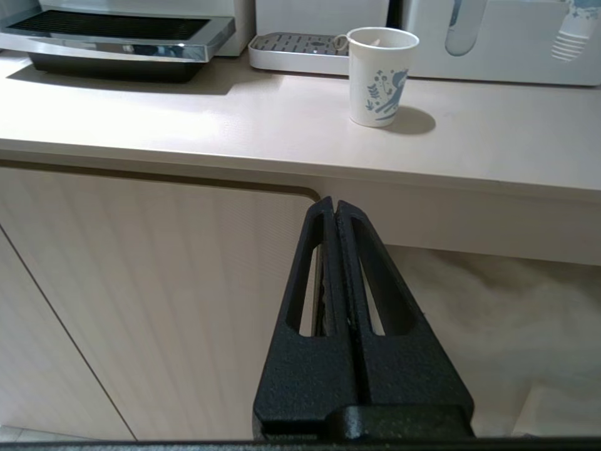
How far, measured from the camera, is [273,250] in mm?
475

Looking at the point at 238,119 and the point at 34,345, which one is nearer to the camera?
the point at 238,119

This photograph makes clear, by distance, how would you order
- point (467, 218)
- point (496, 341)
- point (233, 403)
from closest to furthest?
point (467, 218) < point (496, 341) < point (233, 403)

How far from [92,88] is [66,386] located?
614mm

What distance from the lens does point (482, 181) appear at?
388 millimetres

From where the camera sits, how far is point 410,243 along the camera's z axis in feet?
1.497

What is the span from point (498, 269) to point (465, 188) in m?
0.364

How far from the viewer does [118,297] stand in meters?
0.578

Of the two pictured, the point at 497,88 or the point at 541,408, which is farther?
the point at 541,408

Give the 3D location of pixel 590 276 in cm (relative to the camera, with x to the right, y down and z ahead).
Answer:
(47.5, 8.4, 66.6)

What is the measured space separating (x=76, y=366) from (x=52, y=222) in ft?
1.252

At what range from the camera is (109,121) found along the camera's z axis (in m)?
0.456

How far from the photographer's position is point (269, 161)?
0.402 m

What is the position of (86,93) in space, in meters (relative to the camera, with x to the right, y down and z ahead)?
(-0.268, -0.165, 0.510)

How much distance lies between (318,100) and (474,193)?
0.222 metres

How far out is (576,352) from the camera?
2.211 feet

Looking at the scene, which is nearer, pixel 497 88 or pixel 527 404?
pixel 497 88

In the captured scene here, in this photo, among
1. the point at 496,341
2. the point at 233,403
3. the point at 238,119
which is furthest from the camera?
the point at 233,403

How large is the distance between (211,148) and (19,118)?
0.769 ft

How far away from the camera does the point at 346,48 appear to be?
0.571 m

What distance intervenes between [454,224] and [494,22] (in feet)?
0.915

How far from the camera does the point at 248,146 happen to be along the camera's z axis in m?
0.419

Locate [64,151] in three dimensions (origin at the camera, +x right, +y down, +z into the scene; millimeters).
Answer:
(-245, -77, 423)
